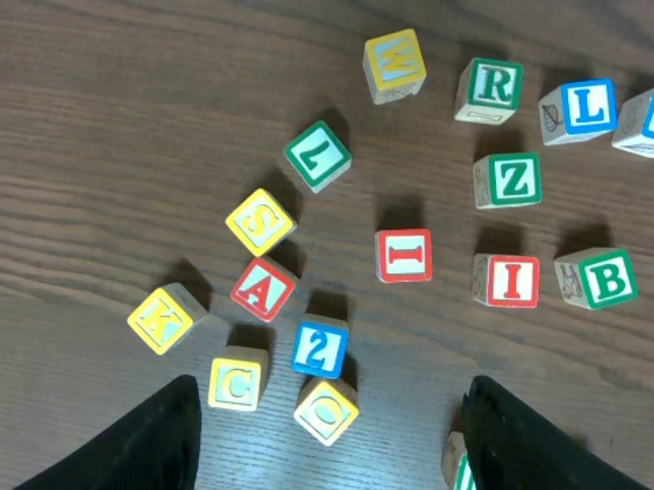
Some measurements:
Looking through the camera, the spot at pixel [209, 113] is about 29.1 centimetres away.
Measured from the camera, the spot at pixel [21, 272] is 29.6 centimetres away.
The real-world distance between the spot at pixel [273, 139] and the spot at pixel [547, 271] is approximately 19.8 centimetres.
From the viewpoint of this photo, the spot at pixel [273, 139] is 29.0 centimetres away.
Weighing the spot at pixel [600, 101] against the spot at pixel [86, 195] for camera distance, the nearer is the spot at pixel [600, 101].
